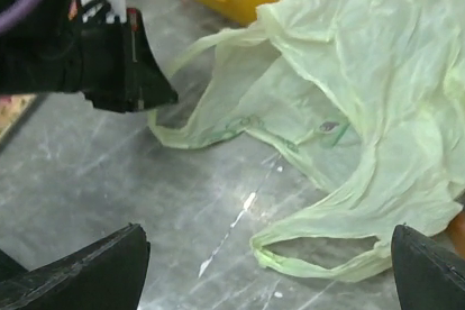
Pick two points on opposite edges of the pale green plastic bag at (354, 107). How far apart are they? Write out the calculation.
Actual size ~ 27.6 cm
Opposite edges: (281, 0), (439, 231)
Size in pixels = sqrt((439 - 281)**2 + (231 - 0)**2) = 280 px
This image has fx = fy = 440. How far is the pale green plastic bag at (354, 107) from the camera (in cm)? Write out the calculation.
Depth = focal length * actual size / size in pixels = 440 * 27.6 / 280 = 43.4 cm
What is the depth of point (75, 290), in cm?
9.9
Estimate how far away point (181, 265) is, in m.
0.49
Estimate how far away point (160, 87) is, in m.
0.48
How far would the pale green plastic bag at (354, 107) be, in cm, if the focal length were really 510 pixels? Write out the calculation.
Depth = focal length * actual size / size in pixels = 510 * 27.6 / 280 = 50.3 cm
